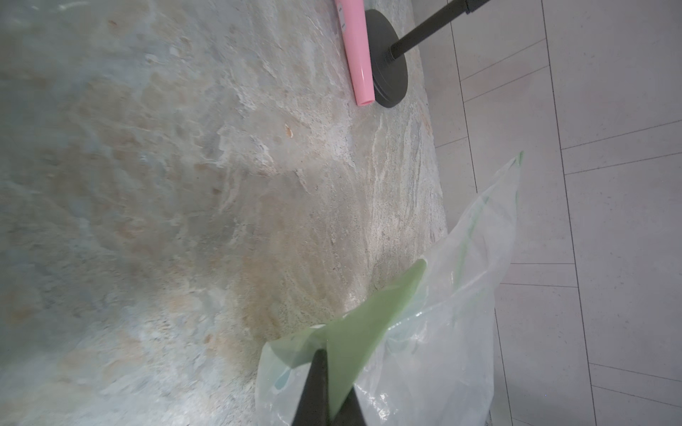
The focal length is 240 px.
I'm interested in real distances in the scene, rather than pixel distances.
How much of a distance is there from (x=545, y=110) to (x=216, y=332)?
1.728 feet

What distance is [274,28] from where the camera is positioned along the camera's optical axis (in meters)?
0.214

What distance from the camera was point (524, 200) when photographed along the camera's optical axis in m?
0.416

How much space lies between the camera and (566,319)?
409mm

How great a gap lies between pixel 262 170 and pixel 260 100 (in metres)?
0.056

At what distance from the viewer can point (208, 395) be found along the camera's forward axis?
0.505 feet

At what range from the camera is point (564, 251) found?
1.292 ft

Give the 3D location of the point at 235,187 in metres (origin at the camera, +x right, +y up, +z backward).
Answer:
(-0.072, 0.025, -0.178)

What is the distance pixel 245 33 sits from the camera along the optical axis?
194mm

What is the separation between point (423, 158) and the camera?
1.336 ft

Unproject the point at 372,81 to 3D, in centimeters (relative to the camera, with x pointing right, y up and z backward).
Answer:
(4.7, 15.4, -27.4)

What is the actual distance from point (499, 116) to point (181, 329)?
0.528 m

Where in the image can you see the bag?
(442, 332)

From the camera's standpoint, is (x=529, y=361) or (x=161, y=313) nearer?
(x=161, y=313)

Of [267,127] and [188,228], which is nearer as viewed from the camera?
[188,228]

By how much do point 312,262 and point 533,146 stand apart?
1.385 ft

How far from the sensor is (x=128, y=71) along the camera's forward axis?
13.9cm

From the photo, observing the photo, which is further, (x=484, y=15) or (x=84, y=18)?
(x=484, y=15)
